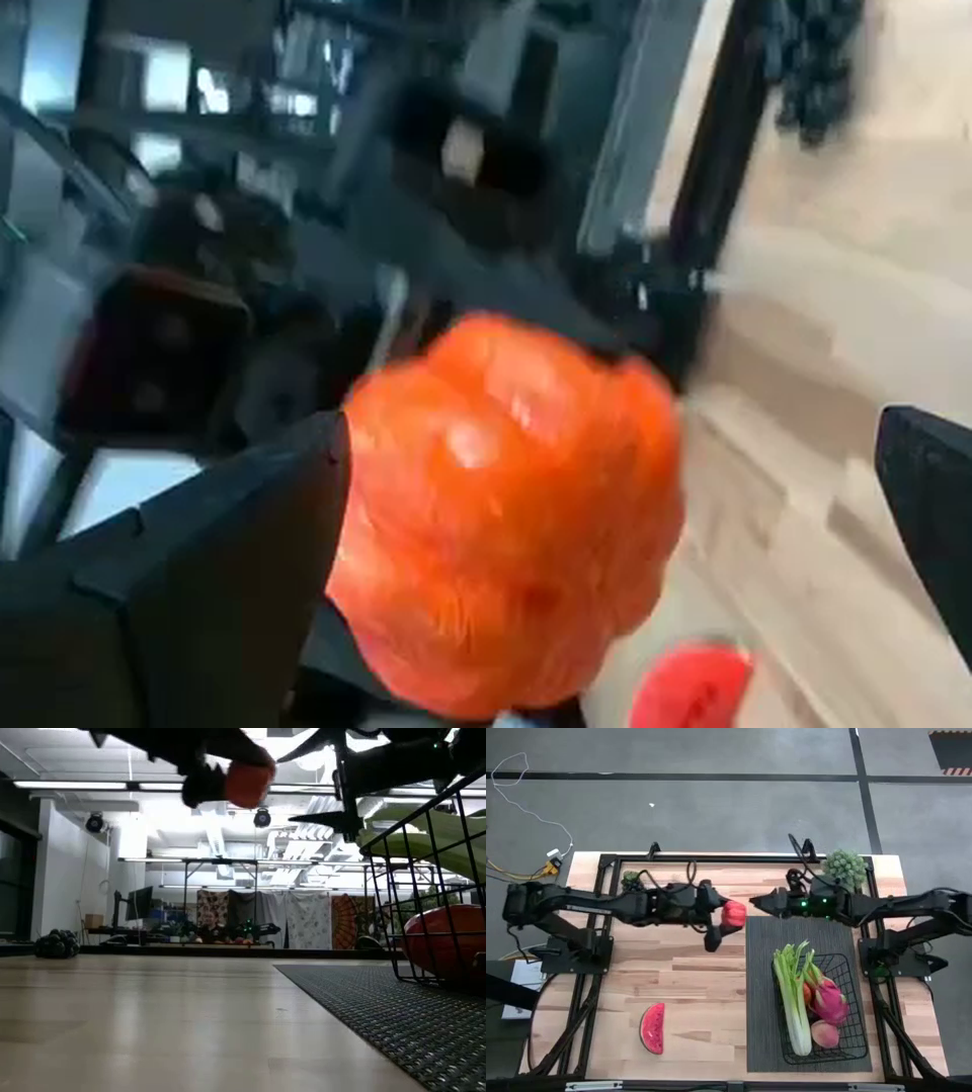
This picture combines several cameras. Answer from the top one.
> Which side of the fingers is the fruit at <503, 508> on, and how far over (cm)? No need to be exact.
2 cm to the left
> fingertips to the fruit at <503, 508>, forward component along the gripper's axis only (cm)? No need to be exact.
About 2 cm
